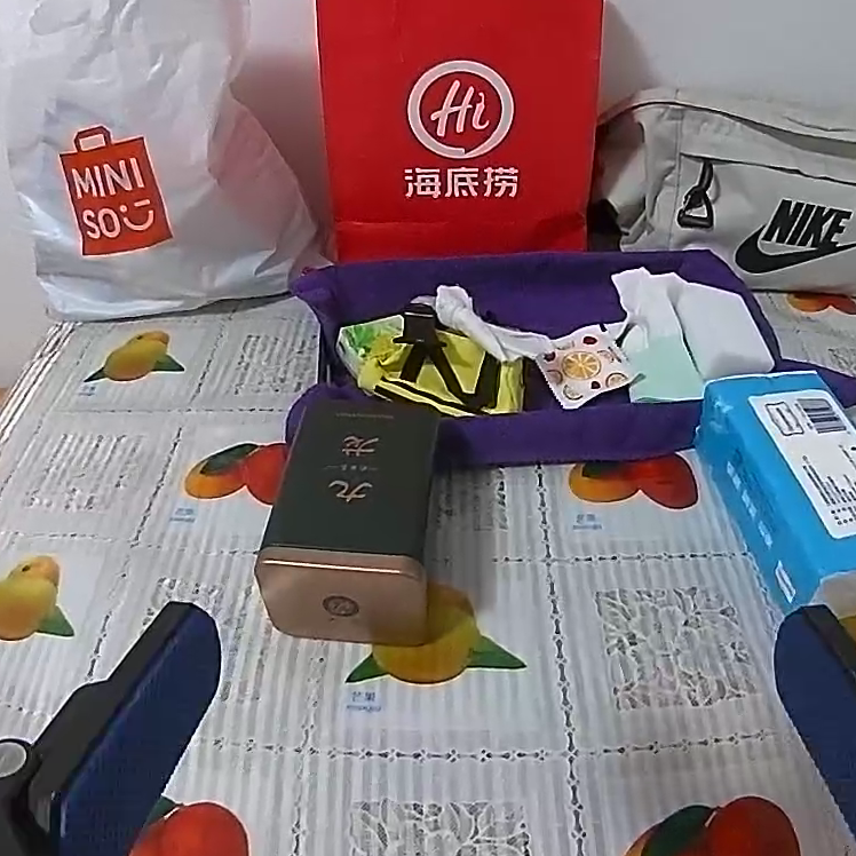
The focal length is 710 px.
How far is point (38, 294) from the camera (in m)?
0.704
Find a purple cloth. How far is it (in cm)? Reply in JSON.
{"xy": [579, 421], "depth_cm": 43.3}
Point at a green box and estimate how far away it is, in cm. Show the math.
Pixel: (356, 507)
Endpoints: (269, 515), (429, 525)
Span in pixels = √((429 - 269)² + (525 - 515)²) = 160 px
Actual span ≈ 7.9 cm
Depth = focal length · actual span / span in pixels = 710 · 7.9 / 160 = 35.1 cm
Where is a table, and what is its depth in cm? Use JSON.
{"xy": [453, 765], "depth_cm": 29.5}
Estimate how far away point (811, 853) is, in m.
0.255
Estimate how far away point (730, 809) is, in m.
0.277
